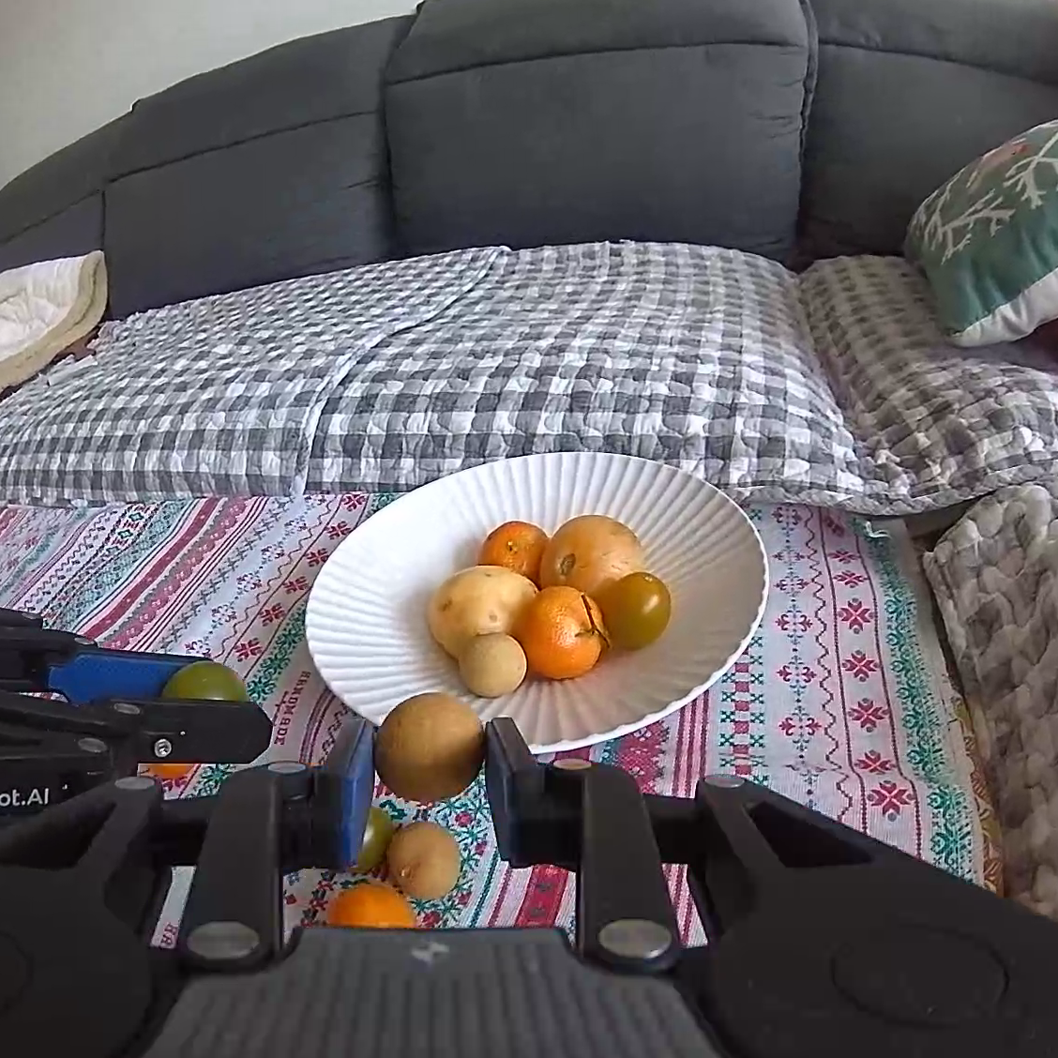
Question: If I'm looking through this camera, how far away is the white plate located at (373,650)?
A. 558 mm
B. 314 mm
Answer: B

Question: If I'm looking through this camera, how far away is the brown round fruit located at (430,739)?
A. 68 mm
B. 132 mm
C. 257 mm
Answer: B

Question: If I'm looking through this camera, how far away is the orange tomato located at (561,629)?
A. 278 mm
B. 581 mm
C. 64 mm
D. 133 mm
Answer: A

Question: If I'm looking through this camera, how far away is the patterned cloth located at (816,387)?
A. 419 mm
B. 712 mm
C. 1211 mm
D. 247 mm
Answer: A

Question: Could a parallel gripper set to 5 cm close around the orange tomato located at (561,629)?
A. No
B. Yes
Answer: B

